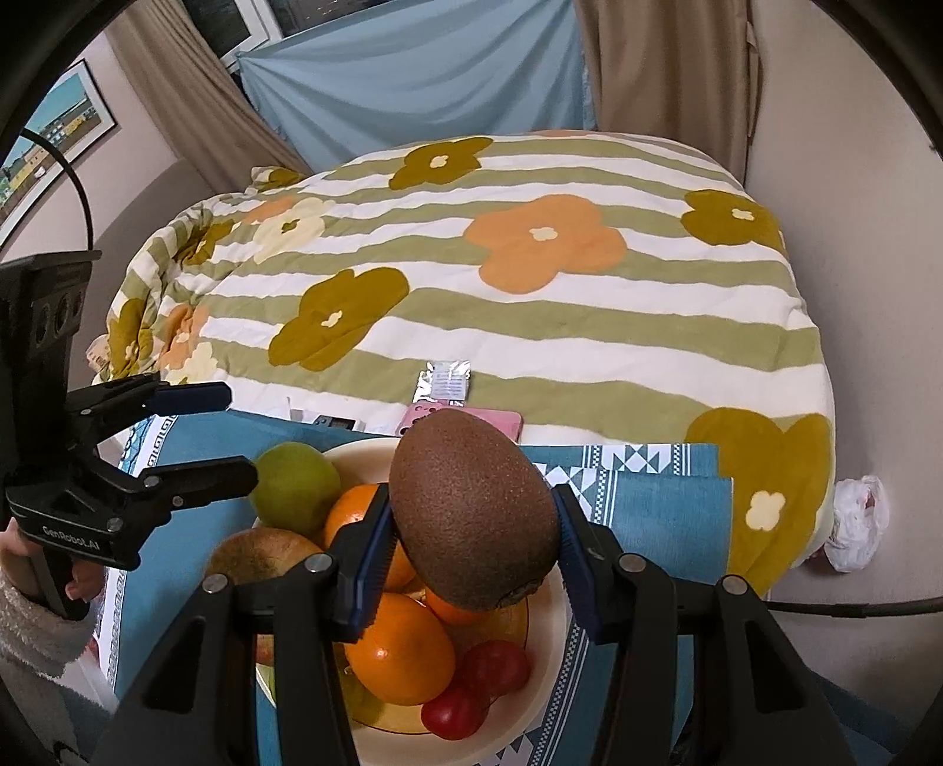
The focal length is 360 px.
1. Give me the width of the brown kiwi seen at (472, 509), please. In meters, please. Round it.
roughly 0.05 metres
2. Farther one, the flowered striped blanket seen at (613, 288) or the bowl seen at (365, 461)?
the flowered striped blanket
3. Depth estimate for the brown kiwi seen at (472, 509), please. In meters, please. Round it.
roughly 0.09 metres
